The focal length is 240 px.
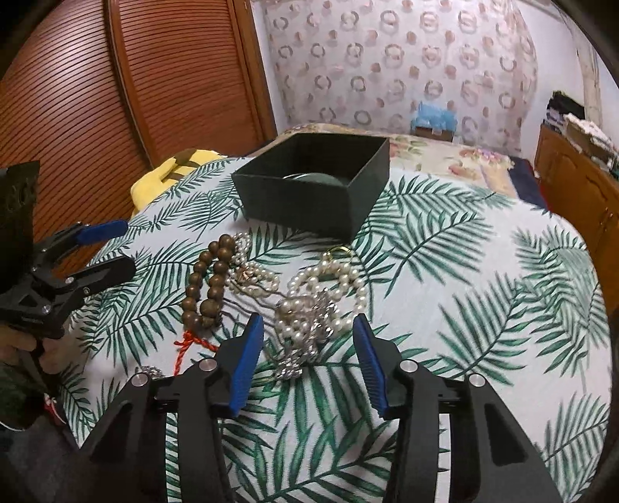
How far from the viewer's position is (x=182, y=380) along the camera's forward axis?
7.2 centimetres

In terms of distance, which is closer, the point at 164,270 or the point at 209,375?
the point at 209,375

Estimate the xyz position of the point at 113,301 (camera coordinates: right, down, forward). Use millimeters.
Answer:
(-226, 48, 206)

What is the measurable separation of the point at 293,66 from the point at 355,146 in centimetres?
212.8

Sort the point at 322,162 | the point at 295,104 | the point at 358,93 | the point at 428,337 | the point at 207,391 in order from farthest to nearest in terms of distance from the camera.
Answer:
the point at 295,104, the point at 358,93, the point at 322,162, the point at 428,337, the point at 207,391

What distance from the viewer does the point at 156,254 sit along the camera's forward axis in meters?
0.250

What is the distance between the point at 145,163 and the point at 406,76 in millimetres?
1896

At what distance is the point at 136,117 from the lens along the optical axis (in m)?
0.595

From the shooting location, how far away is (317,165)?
11.70 inches

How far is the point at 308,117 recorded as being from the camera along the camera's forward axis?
1.981m

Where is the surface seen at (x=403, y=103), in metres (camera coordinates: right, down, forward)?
(0.783, -1.294, 1.540)

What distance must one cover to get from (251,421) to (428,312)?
0.445 ft

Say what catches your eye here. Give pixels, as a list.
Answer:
- silver chain (305, 333)
- slatted wooden door (116, 96)
- brown wooden bead bracelet (207, 286)

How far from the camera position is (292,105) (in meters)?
1.945

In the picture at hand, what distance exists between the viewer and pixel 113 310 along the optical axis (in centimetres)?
19.7

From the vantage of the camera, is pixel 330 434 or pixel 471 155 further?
pixel 471 155

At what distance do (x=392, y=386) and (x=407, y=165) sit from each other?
1031 mm

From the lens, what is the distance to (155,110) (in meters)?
0.657
